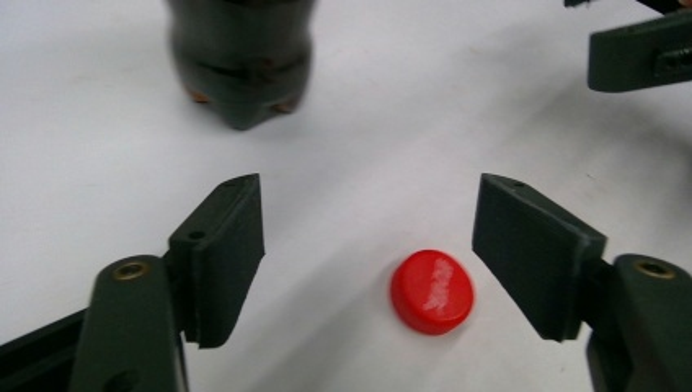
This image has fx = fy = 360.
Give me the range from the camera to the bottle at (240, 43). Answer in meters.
0.128 meters

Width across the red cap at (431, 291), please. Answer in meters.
0.029 meters

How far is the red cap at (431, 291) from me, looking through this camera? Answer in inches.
5.0 inches

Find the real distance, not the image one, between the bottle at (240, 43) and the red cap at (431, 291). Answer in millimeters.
113 millimeters

